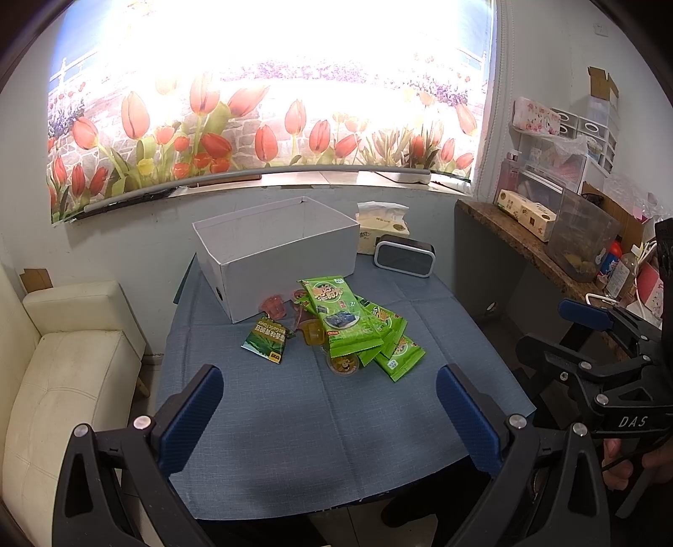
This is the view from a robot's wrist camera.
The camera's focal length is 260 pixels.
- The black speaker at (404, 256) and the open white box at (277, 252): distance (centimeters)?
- 29.7 cm
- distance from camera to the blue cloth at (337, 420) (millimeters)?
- 307 mm
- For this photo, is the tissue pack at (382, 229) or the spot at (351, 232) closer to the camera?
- The spot at (351, 232)
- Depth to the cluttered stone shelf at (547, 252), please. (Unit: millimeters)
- 529 mm
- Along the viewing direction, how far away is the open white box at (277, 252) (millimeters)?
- 409 mm
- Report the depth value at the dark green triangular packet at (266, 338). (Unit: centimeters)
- 39.1 cm
